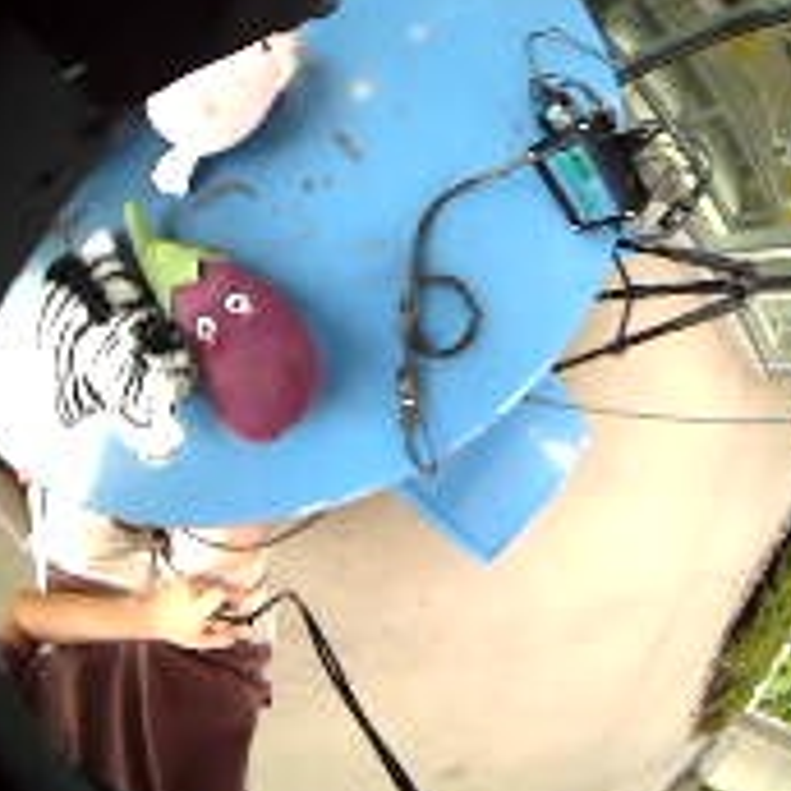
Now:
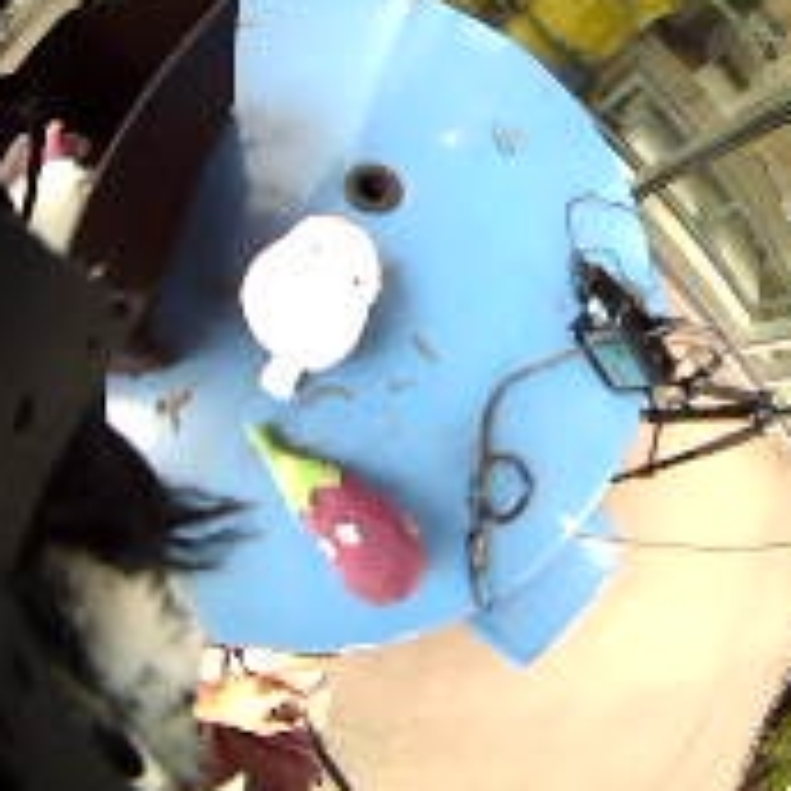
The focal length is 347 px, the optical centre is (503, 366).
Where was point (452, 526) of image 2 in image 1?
[377, 357]
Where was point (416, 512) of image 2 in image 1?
[331, 335]
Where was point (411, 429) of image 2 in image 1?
[327, 235]
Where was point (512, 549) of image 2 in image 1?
[455, 394]
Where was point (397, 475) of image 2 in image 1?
[309, 289]
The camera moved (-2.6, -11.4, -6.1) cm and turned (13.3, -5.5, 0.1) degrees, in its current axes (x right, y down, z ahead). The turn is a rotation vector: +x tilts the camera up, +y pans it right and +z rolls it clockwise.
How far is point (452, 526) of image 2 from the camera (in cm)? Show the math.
In image 1: (377, 357)
Lens distortion: too large to triangulate
Estimated depth ≈ 35.8 cm
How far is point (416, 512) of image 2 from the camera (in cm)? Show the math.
In image 1: (331, 335)
Lens distortion: too large to triangulate
Estimated depth ≈ 34.4 cm
